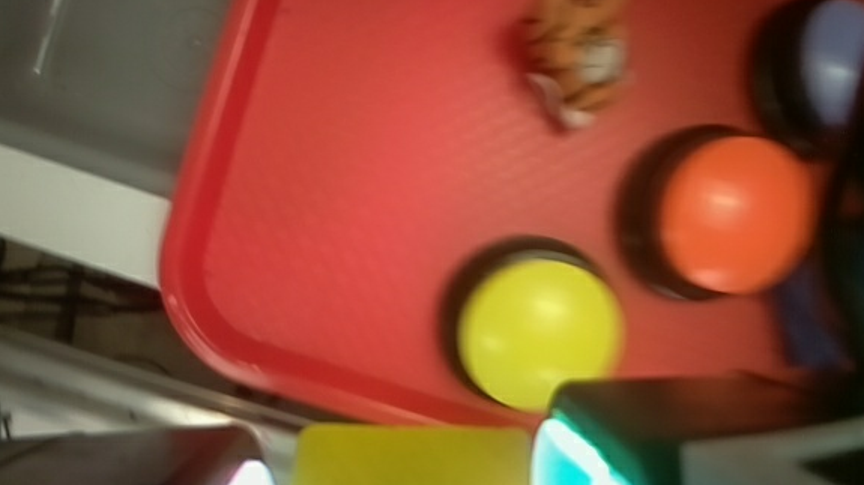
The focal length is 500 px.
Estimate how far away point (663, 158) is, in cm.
22.6
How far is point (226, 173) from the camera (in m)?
0.232
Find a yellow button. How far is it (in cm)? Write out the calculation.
Position in the image: (541, 323)
Endpoints: (466, 372), (607, 290)
Size in the image = √((607 - 466)² + (372 - 290)²) = 163 px
Real size ≈ 7.3 cm
Depth = focal length × real size / size in the image = 500 × 7.3 / 163 = 22.4 cm
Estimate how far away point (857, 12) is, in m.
0.202
